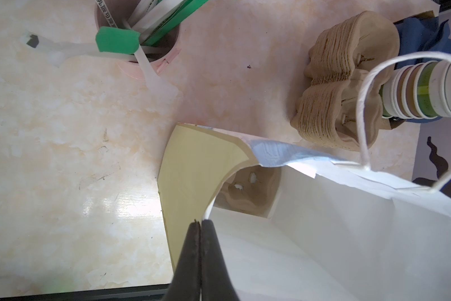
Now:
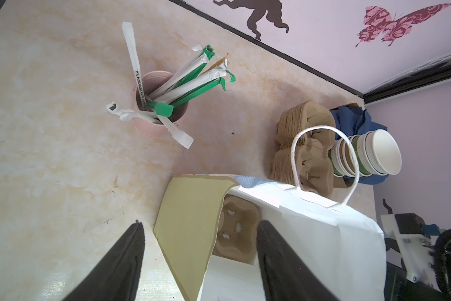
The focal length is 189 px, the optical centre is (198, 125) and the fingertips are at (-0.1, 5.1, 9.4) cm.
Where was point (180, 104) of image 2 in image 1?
[169, 30]
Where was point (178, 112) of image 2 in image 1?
[169, 41]
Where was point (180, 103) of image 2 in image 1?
[169, 28]
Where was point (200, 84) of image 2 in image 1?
out of view
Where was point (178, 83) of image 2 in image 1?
out of view
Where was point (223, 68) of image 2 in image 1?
out of view
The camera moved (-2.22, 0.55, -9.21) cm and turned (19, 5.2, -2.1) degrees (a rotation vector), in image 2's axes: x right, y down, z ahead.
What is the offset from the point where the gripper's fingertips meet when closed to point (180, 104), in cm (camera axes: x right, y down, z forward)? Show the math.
Match in image 1: (169, 30)
Lens distortion: small
Corrected for the turn = (169, 30) rotated by (-19, -5.2, 2.1) degrees = (157, 97)
Disparity in x = 157 - 180 = -23 px
Pixels from centre = 157 - 198 = -41 px
Depth = (focal length · move right - pixels from centre · move ahead) / disparity = (189 · (-2.22) - (-41) · (-9.21)) / (-23) = (-419.58 - 377.61) / (-23) = -797.19 / (-23) = 34.7 cm
Right of the camera ≈ -3.5 cm
Down from the camera ≈ -3.6 cm
From the fingertips = (right, down, depth) - fingertips = (-3.5, -3.6, 34.7) - (-0.1, 5.1, 9.4) = (-3.4, -8.7, 25.3) cm
Is that point where the fingertips would close? no
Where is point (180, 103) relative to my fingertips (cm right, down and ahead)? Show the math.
Match in image 1: (169, 28)
Lens distortion: small
Corrected for the turn = (169, 28) rotated by (-19, -5.2, 2.1) degrees = (157, 96)
Disparity in x = 157 - 180 = -23 px
Pixels from centre = 157 - 198 = -41 px
Depth = (focal length · move right - pixels from centre · move ahead) / disparity = (189 · (-2.22) - (-41) · (-9.21)) / (-23) = (-419.58 - 377.61) / (-23) = -797.19 / (-23) = 34.7 cm
Right of the camera ≈ -3.4 cm
Down from the camera ≈ -3.8 cm
From the fingertips = (right, down, depth) - fingertips = (-3.4, -3.8, 34.7) - (-0.1, 5.1, 9.4) = (-3.3, -8.9, 25.3) cm
Is that point where the fingertips would close? no
